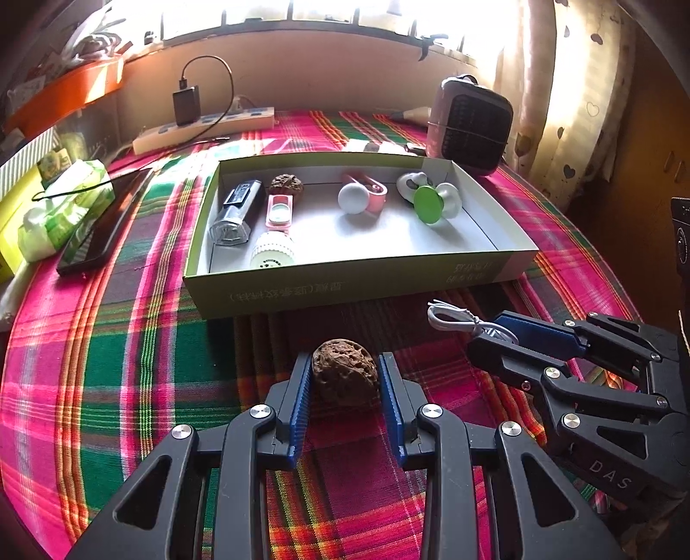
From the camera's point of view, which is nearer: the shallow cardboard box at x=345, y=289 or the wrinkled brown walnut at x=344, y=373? The wrinkled brown walnut, by the look of it.
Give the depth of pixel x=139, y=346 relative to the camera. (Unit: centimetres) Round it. I'd estimate 12 centimetres.
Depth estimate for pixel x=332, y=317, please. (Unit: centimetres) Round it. Somewhere near 15 centimetres.
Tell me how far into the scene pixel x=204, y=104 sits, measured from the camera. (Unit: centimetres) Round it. Roughly 40 centimetres.
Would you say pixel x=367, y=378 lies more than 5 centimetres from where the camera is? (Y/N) Y
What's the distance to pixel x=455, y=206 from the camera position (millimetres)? Close to 210 millimetres.
